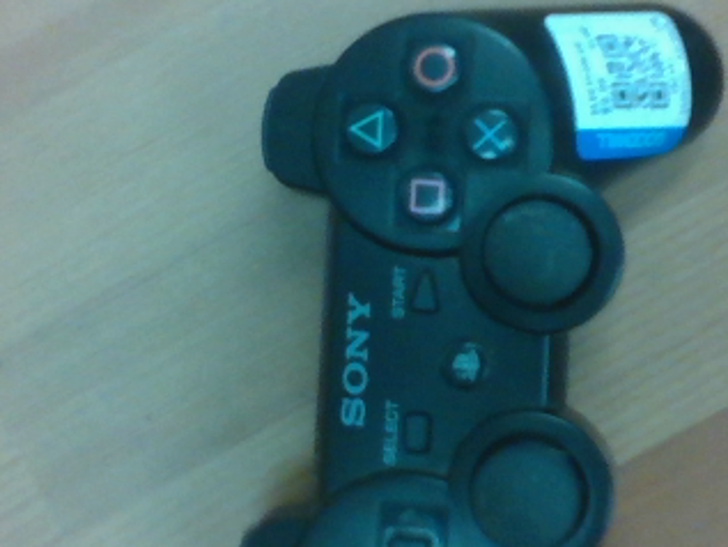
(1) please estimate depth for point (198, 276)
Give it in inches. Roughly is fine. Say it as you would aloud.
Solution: Twelve inches.
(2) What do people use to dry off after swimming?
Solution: A towel
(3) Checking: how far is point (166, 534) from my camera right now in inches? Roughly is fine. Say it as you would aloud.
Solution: Twelve inches.
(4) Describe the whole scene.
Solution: A black Sony game controller lies on a light wood-grain surface, turned so its lettering reads sideways. Its two thumbsticks and the circle, cross, square and triangle buttons are visible, and a white and blue sticker with a printed code is on one grip. The image is a little blurry and the lower end of the controller is cut off.
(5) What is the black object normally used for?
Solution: Playing video games
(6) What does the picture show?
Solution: The picture shows a black Sony gamepad with a sticker on its grip, lying on a pale wooden surface.
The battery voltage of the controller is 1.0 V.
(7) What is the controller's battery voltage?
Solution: The controller's battery voltage is 1.0 V.
